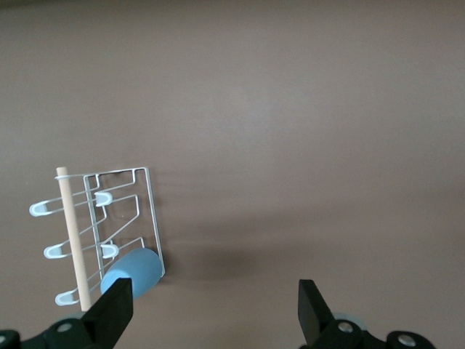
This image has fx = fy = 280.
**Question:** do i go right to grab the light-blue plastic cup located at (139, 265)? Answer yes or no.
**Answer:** no

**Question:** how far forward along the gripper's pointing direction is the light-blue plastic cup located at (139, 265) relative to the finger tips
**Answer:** 30.4 cm

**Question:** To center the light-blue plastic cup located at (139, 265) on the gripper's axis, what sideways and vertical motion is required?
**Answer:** left 15.2 cm; down 11.5 cm

